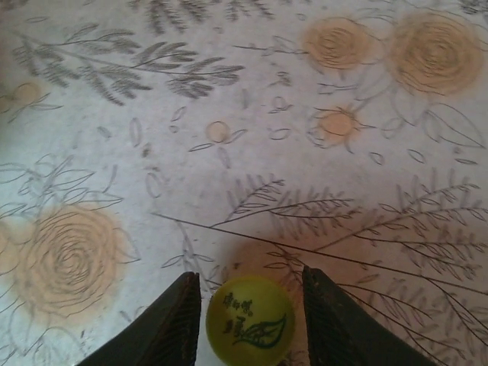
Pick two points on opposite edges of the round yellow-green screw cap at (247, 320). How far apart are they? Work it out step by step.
True size ≈ 2.9 cm
Opposite edges: (206, 320), (295, 320)
Size in pixels = 295 - 206 = 89 px
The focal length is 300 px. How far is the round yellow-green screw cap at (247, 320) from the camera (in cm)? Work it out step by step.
Depth = focal length * true size / size in pixels = 300 * 2.9 / 89 = 9.8 cm
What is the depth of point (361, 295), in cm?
10.7
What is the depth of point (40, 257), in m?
0.12
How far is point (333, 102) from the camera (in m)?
0.12
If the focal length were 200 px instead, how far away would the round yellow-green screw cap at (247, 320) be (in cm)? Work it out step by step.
Depth = focal length * true size / size in pixels = 200 * 2.9 / 89 = 6.5 cm
